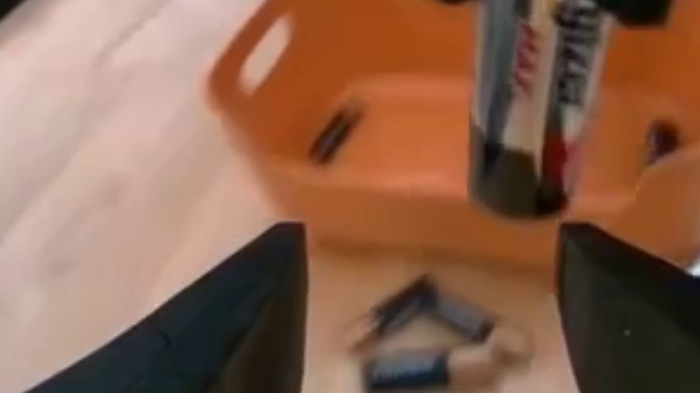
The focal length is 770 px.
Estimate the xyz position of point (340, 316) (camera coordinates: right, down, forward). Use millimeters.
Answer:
(-3, 47, 307)

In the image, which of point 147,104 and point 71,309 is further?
point 147,104

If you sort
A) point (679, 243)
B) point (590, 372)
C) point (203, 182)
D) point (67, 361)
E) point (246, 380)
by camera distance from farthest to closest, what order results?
1. point (203, 182)
2. point (67, 361)
3. point (679, 243)
4. point (590, 372)
5. point (246, 380)

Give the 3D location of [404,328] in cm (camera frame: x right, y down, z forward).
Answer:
(2.1, 5.0, 29.7)

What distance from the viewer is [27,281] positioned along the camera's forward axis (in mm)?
356

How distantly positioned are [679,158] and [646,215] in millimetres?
28

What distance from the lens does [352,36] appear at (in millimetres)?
386

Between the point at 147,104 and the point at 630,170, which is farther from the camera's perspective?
the point at 147,104

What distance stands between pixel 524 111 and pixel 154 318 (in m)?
0.04

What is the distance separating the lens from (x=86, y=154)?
0.42 metres

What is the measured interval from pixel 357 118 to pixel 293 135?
37 millimetres

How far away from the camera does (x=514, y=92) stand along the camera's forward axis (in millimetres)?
82

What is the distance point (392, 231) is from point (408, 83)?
11.6cm

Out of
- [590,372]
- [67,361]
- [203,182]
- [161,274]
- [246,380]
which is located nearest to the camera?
[246,380]

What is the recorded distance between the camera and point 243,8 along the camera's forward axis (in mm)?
507

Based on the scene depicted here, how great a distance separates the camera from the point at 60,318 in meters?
0.34

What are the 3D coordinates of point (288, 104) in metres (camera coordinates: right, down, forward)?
(-0.029, -0.045, 0.369)

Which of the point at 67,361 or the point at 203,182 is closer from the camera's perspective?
the point at 67,361

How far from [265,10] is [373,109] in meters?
0.08

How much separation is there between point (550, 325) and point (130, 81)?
298mm

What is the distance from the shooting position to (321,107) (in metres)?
0.39

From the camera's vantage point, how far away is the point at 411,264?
1.045ft

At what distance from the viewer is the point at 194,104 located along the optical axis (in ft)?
1.42
